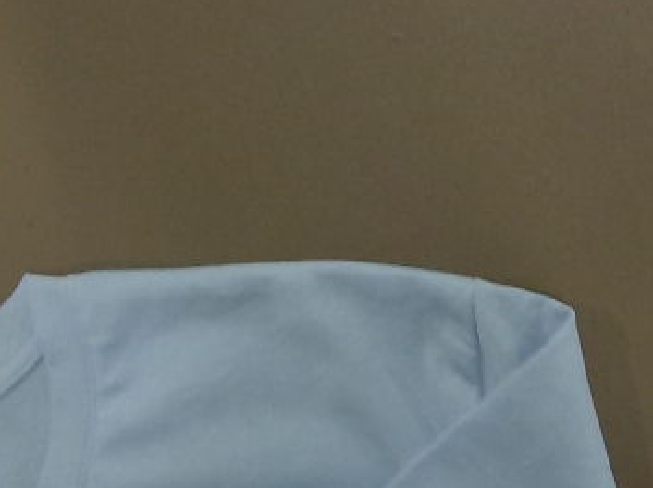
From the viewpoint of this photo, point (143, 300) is 310 mm away.
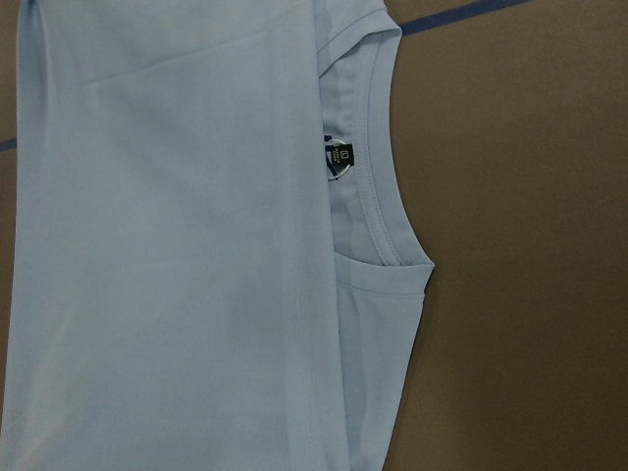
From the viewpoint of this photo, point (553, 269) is 244 mm away.
